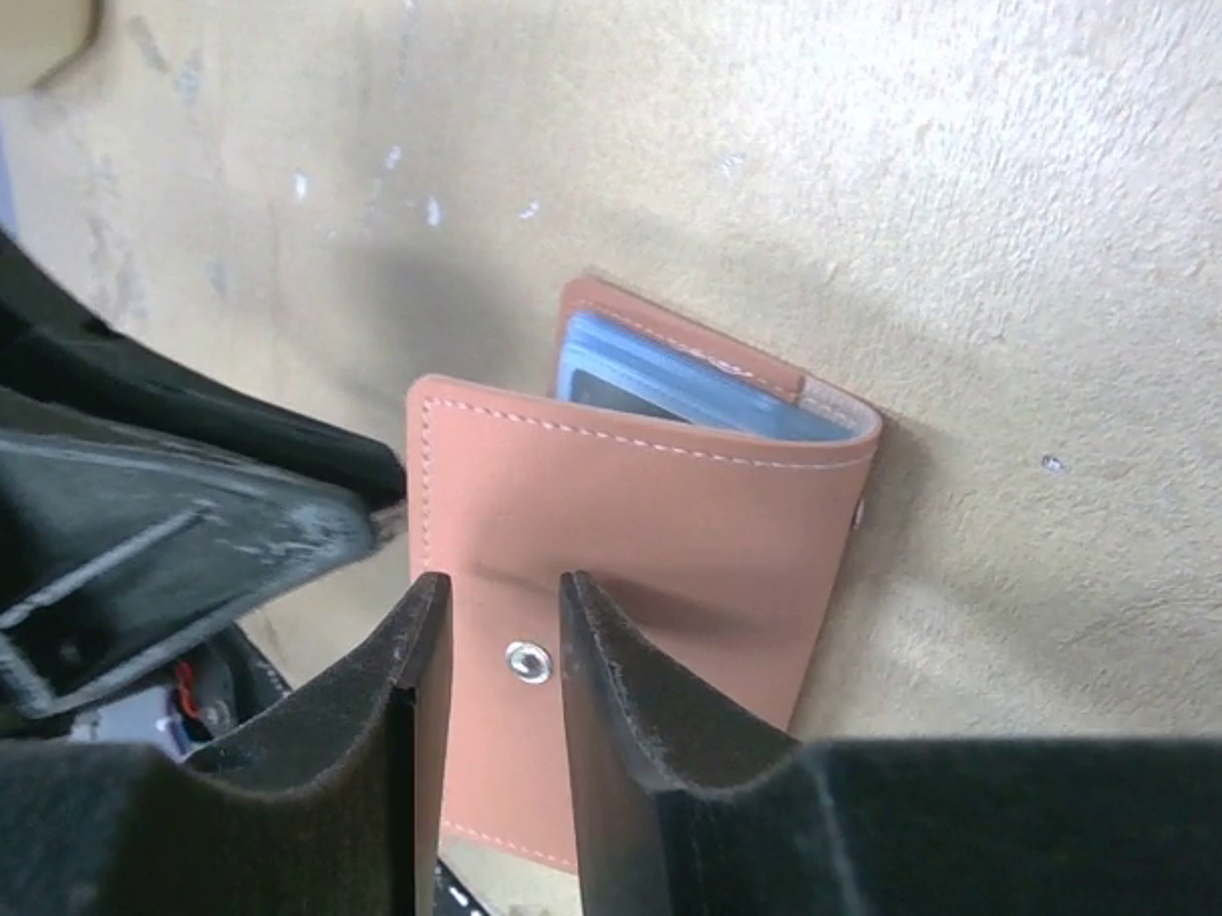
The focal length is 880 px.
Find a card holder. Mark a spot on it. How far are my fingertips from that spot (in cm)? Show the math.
Where the fingertips would meet: pixel (504, 587), depth ≈ 15.0 cm
Card holder: pixel (701, 514), depth ≈ 13.9 cm
Ahead = object depth - fingertip depth = 13.9 - 15.0 = -1.1 cm
Right of the fingertips ≈ 3.1 cm
Down from the fingertips ≈ -1.3 cm
Distance = √(ahead² + right² + down²) = √((-1.1)² + 3.1² + (-1.3)²) = 3.5 cm
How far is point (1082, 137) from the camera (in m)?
0.110
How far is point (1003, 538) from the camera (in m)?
0.132
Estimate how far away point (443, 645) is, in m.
0.124
